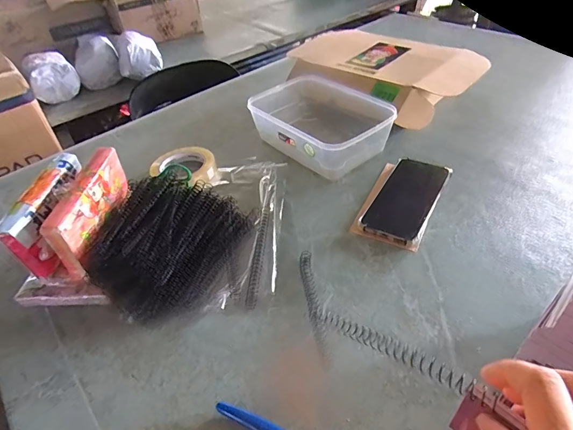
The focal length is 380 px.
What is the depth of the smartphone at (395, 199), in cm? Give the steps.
Opposite edges: (420, 161), (383, 241)
Physical span across the view ≈ 12.4 cm
Span in the image = sqrt((420 - 383)^2 + (241 - 161)^2) = 88 px
Depth = focal length * physical span / span in the image = 380 * 12.4 / 88 = 53.5 cm
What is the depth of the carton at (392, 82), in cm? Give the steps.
Opposite edges: (286, 55), (468, 88)
Physical span across the view ≈ 37.5 cm
Span in the image = sqrt((468 - 286)^2 + (88 - 55)^2) = 185 px
Depth = focal length * physical span / span in the image = 380 * 37.5 / 185 = 77.0 cm
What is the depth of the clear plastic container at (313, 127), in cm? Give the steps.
Opposite edges: (249, 98), (382, 150)
Physical span across the view ≈ 24.6 cm
Span in the image = sqrt((382 - 249)^2 + (150 - 98)^2) = 143 px
Depth = focal length * physical span / span in the image = 380 * 24.6 / 143 = 65.4 cm
